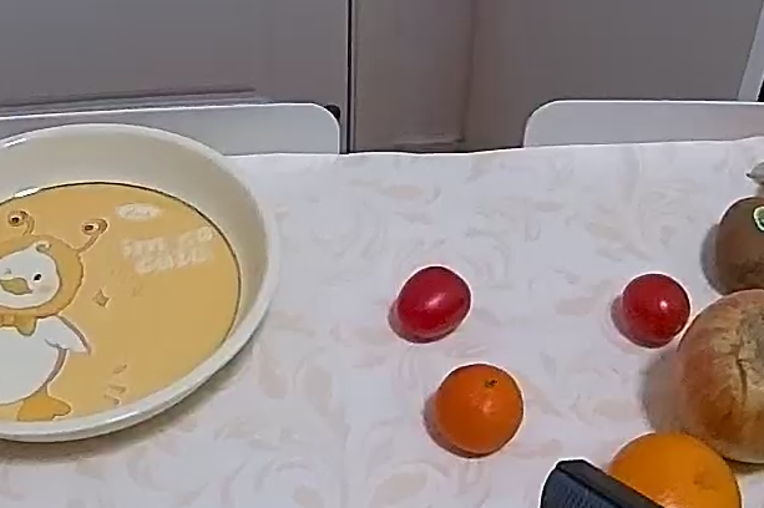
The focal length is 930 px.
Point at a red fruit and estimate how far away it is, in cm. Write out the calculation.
Location: (430, 306)
Edges: (405, 338), (456, 274)
Span in the image = √((456 - 405)² + (338 - 274)²) = 82 px
True span ≈ 3.7 cm
Depth = focal length × true span / span in the image = 930 × 3.7 / 82 = 42.0 cm
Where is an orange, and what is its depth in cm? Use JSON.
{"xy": [673, 470], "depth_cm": 30.5}
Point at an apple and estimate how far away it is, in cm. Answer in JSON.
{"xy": [755, 357], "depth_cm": 32.3}
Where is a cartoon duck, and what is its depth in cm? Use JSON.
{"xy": [8, 341], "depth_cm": 41.9}
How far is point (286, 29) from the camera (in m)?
1.436
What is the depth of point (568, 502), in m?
0.130
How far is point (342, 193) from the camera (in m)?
0.489
